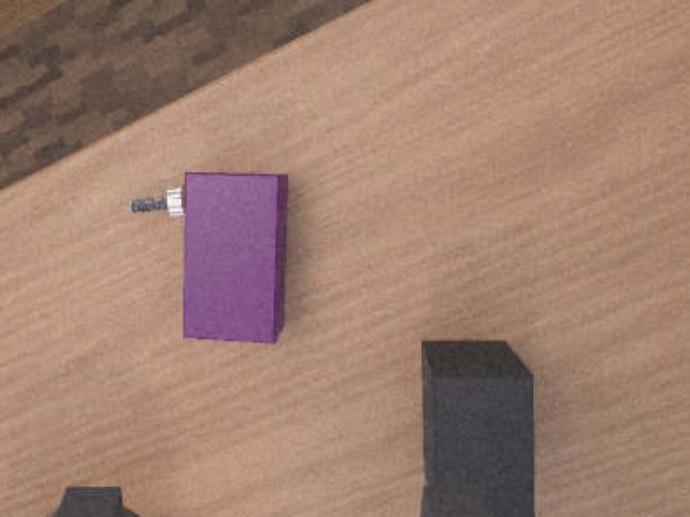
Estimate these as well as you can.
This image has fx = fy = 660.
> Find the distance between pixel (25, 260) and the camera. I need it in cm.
28cm.
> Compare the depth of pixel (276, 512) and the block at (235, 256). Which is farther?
Pixel (276, 512).
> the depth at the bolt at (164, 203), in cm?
27cm.
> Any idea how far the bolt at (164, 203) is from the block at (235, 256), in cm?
4cm.
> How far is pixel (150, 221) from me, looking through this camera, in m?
0.28m.
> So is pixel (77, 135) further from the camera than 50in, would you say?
No.
